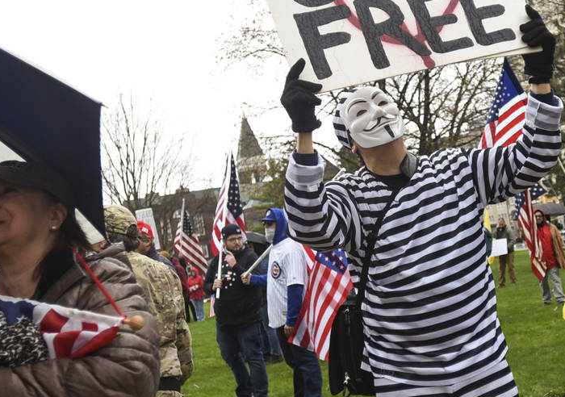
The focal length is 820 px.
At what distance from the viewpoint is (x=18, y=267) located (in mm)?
2636

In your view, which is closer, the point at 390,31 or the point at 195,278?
the point at 390,31

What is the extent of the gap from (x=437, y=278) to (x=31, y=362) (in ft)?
5.13

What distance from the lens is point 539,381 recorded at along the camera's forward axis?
28.7ft

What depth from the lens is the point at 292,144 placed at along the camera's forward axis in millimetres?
25932

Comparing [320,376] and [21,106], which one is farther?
[320,376]

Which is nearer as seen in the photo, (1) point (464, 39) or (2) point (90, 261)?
(2) point (90, 261)

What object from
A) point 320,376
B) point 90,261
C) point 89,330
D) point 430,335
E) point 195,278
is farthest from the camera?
point 195,278

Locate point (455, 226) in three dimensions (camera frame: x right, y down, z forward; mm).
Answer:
(662, 105, 3198)

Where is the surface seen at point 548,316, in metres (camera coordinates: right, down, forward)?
(4.47, 1.98, 14.22)

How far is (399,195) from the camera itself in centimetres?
326

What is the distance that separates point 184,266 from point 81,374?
19972 mm

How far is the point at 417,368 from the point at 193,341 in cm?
1666

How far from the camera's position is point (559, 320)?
13539 mm

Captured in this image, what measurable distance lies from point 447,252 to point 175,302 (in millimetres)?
2367

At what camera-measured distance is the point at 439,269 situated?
314 cm

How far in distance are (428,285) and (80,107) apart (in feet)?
4.75

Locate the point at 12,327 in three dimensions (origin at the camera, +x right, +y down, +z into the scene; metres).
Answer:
(-0.73, 0.35, 2.21)

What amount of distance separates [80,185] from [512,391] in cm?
173

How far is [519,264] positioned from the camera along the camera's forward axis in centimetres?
3370

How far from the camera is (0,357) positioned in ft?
7.13

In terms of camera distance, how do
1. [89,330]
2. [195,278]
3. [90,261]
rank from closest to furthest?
[89,330] < [90,261] < [195,278]

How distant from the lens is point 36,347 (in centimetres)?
220
